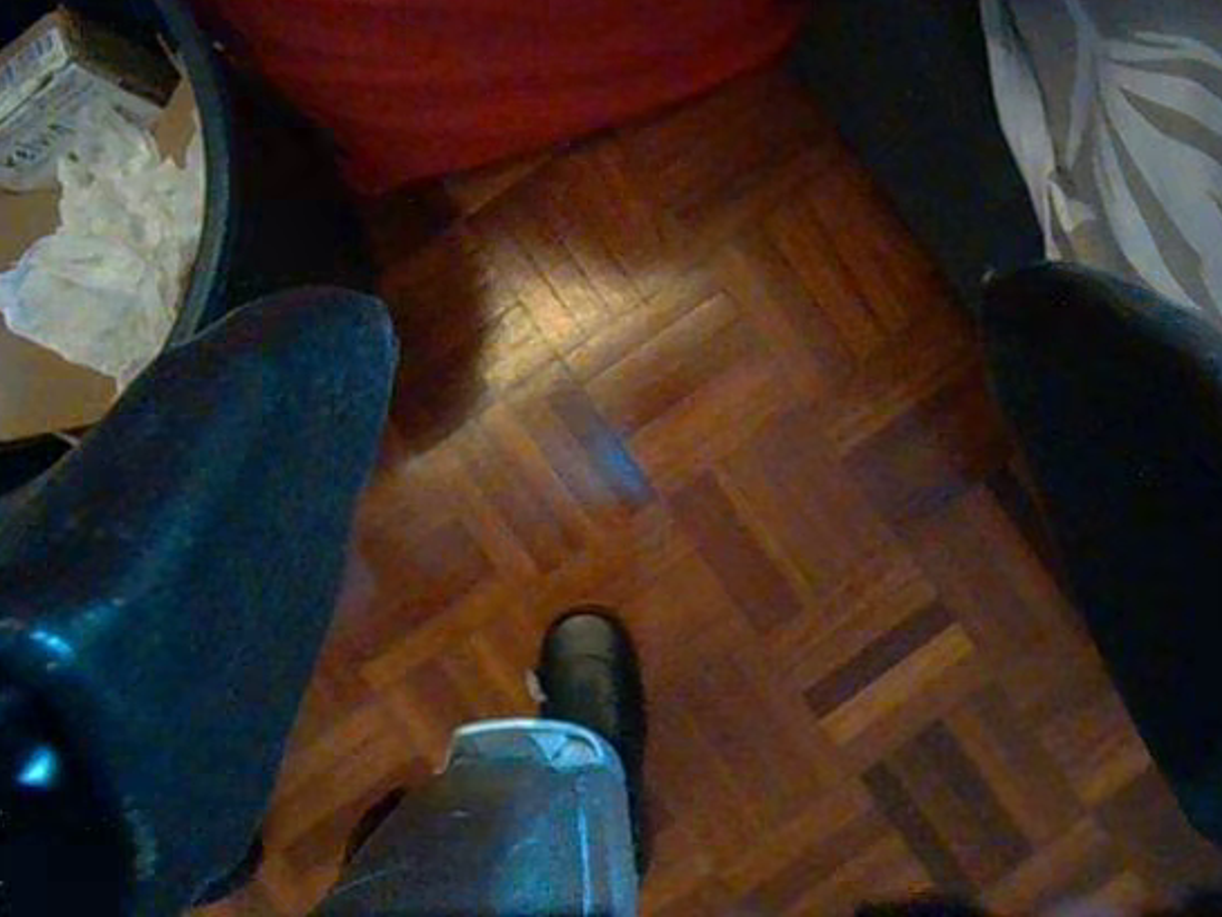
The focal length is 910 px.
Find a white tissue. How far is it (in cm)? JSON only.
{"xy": [93, 290], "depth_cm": 47.1}
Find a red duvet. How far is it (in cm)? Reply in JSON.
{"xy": [465, 3], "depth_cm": 44.9}
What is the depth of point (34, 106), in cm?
47.3
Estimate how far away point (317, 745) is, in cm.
64.4
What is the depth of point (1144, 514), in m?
0.076
